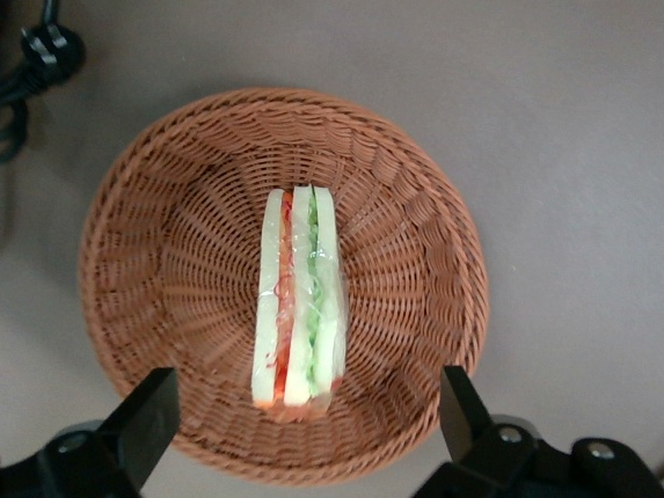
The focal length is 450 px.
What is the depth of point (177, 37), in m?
0.341
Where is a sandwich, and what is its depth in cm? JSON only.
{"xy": [296, 300], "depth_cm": 27.3}
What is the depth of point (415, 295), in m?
0.350
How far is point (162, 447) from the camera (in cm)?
13.4
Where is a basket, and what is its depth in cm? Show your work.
Location: (144, 220)
Edges: (132, 142), (436, 427)
Size in pixels = √((436 - 132)² + (427 - 142)²) = 417 px
Real size ≈ 28.9 cm
Distance = focal length × real size / size in pixels = 450 × 28.9 / 417 = 31.2 cm
